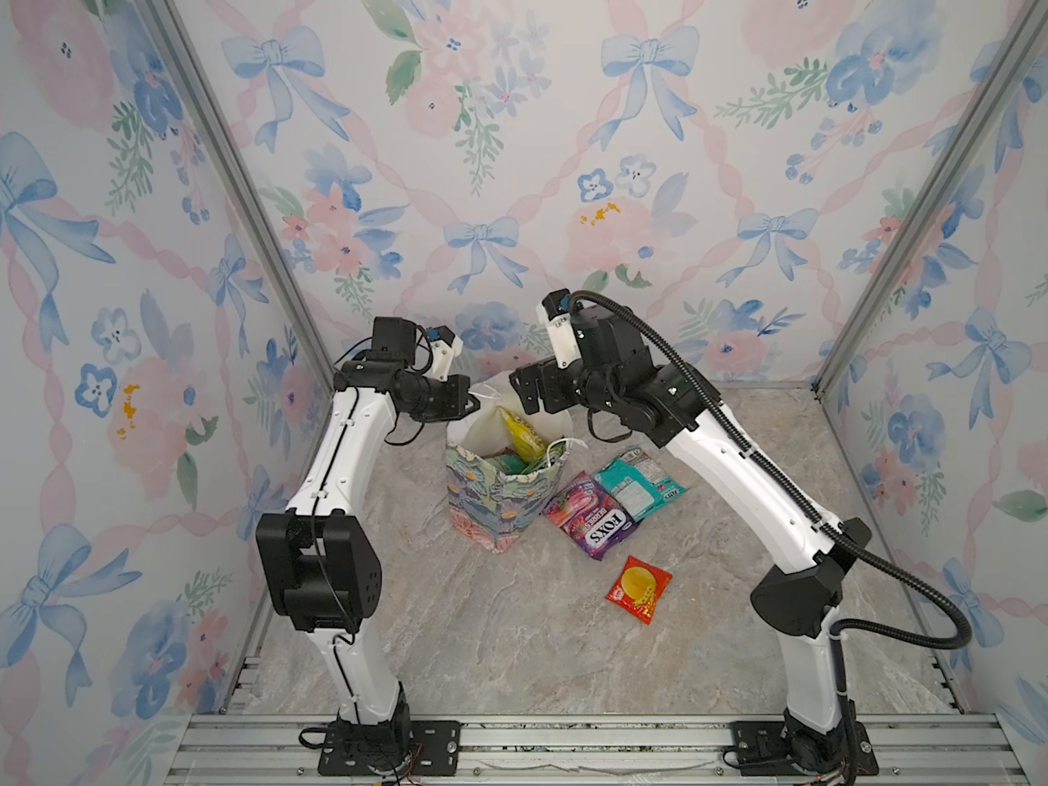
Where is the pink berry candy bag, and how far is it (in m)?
(585, 511), 0.983 m
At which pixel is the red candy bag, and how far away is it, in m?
(639, 588), 0.900 m
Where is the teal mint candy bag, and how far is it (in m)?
(640, 491), 1.011 m
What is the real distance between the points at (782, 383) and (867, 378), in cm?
19.3
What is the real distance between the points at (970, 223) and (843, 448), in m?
0.51
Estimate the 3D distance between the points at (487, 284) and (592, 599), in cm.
65.5
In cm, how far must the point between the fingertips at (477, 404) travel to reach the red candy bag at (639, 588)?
42.8
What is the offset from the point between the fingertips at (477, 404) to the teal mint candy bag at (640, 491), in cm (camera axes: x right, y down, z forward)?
30.2, 16.3, 13.4
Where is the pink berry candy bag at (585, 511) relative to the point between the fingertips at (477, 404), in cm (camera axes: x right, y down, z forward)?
19.2, 19.8, 10.6
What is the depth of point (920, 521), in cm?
94.2
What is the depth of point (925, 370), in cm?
93.3
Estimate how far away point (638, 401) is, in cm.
53.0
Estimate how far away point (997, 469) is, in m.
0.78
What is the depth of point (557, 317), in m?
0.63
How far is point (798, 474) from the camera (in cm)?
107.6
